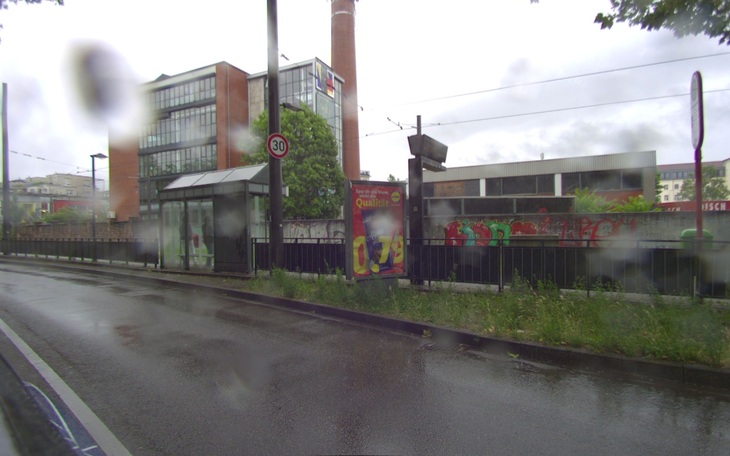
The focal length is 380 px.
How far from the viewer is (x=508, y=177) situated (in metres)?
22.4

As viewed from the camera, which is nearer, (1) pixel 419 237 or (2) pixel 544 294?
(2) pixel 544 294

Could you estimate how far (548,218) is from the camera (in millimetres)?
15856

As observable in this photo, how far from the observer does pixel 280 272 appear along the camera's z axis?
28.0 ft

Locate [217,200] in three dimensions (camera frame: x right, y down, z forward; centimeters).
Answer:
(-416, -76, 1114)

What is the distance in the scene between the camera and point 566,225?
15.7 meters

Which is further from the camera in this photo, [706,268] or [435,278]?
[435,278]

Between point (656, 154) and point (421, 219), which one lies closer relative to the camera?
point (421, 219)

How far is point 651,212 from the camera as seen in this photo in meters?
15.1

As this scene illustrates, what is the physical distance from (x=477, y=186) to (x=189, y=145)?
30.9m

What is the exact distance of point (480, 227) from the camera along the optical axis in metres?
16.7

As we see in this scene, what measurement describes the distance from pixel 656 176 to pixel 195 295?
21962 mm

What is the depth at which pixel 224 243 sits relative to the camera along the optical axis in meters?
11.0

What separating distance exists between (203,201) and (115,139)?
4045 centimetres

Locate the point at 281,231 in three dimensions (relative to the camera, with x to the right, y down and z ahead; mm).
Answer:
(-4586, 254, 22287)

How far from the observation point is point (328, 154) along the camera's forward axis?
3357 centimetres

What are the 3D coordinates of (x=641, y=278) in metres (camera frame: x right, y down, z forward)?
(3.81, 0.68, 5.12)

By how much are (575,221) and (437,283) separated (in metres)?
10.8

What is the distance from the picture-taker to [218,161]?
3819 cm

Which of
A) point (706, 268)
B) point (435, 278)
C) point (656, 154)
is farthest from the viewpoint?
point (656, 154)

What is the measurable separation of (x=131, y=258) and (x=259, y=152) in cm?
2017

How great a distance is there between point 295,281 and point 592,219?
1311 centimetres

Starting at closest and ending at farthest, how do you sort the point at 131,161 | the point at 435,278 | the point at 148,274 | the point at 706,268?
the point at 706,268, the point at 435,278, the point at 148,274, the point at 131,161
